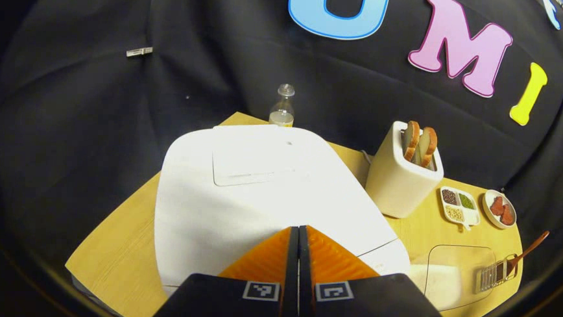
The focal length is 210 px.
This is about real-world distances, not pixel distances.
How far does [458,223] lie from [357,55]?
62.9cm

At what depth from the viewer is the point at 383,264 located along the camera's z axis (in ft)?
0.497

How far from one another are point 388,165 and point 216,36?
2.085 feet

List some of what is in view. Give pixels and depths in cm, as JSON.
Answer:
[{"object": "rice cooker", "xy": [256, 195], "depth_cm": 21.0}]

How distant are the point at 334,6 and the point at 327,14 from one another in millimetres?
35

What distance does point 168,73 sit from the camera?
0.625m

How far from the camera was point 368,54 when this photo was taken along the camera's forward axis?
1.535ft

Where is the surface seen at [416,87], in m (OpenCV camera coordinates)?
(0.395, -0.225, 0.477)

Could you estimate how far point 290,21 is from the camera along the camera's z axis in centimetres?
46.8

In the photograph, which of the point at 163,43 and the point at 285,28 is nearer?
the point at 285,28

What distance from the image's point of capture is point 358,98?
55.8 cm

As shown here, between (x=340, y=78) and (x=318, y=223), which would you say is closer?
(x=318, y=223)

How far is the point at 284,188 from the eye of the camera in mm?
222

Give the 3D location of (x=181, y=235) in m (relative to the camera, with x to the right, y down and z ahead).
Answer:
(-0.089, 0.080, 0.159)

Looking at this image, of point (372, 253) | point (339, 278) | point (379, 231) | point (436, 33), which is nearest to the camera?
point (339, 278)

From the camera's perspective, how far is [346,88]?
55.0 cm

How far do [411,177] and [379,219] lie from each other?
0.199m

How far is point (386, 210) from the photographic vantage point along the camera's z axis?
414mm
